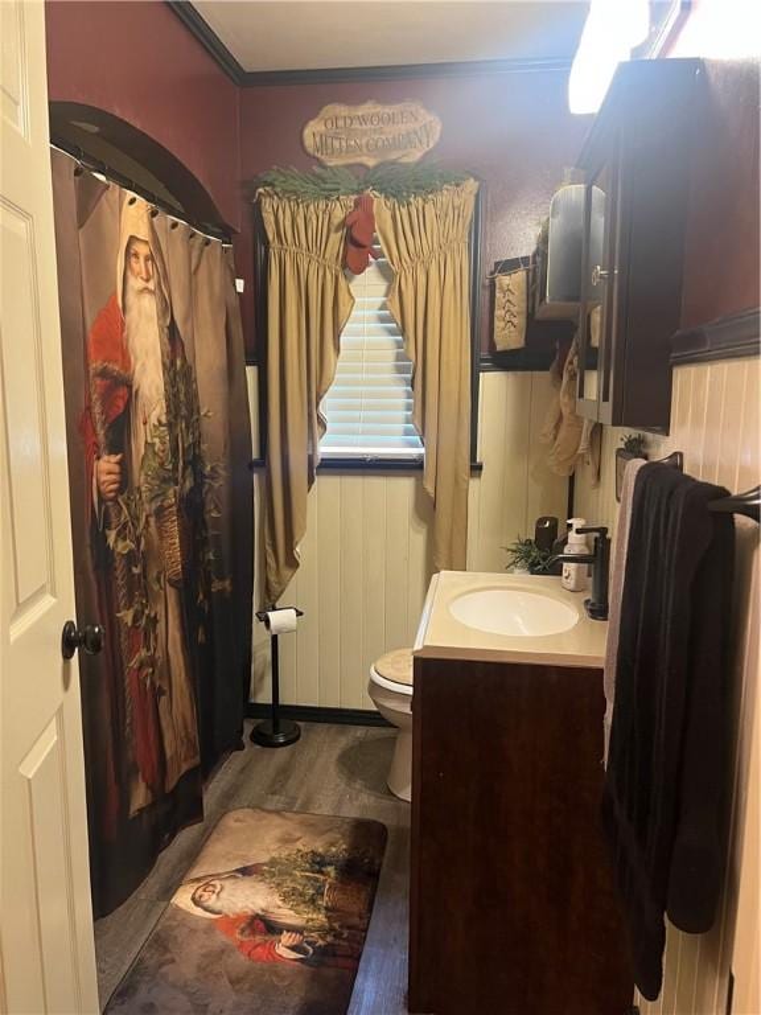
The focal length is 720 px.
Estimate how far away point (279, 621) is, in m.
2.824
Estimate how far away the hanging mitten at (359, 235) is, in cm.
272.5
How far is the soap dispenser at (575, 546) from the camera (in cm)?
204.7
